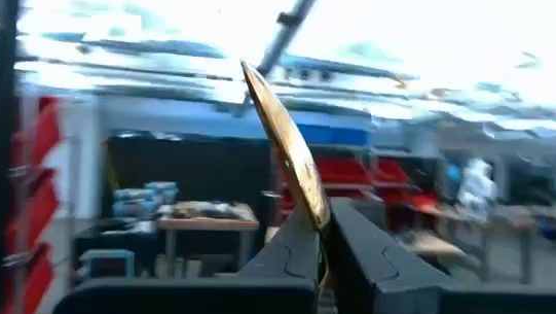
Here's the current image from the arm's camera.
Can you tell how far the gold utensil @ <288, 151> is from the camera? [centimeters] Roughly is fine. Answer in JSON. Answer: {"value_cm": 9}
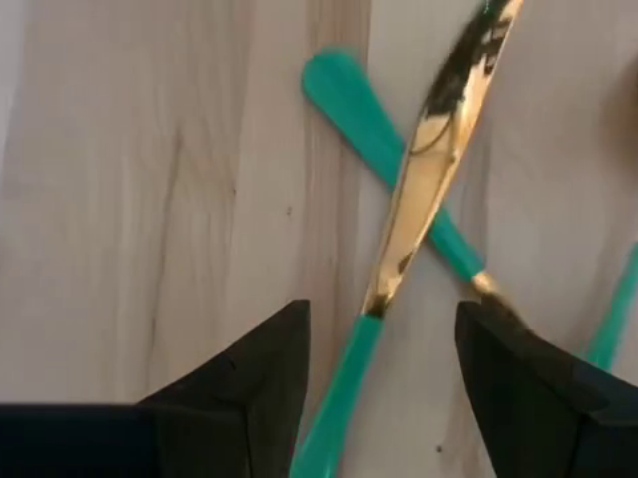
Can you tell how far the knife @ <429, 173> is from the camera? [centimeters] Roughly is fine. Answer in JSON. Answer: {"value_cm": 15}
